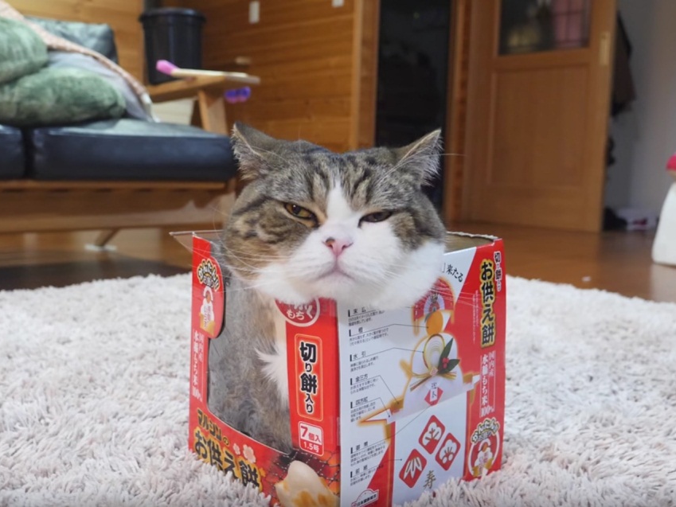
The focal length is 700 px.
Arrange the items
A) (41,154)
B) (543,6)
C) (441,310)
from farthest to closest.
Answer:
1. (543,6)
2. (41,154)
3. (441,310)

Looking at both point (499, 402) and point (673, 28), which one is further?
point (673, 28)

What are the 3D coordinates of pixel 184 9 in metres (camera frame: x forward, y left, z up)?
(3.45, 0.76, 1.21)

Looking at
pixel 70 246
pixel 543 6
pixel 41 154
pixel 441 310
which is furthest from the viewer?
pixel 543 6

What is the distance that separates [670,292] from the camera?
2.11m

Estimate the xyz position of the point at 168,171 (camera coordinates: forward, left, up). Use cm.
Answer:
(207, 51, 25)

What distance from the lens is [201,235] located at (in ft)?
2.65

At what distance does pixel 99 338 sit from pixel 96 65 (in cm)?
137

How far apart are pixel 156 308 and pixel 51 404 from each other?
0.66 meters

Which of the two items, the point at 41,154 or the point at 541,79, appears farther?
the point at 541,79

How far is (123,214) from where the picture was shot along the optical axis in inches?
84.0

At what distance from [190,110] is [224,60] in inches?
33.6

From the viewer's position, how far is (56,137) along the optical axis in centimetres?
185

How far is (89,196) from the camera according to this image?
2.05 m

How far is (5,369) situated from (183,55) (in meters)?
2.69

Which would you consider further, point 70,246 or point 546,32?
point 546,32

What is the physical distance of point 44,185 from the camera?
1888 mm

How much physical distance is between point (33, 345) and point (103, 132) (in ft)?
2.79

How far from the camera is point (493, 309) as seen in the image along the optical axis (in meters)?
0.78

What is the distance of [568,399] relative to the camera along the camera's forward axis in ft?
3.51

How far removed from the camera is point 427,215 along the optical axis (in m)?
0.70

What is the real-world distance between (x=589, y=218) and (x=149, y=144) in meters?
2.81

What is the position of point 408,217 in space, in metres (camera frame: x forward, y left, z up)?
(0.67, -0.07, 0.03)
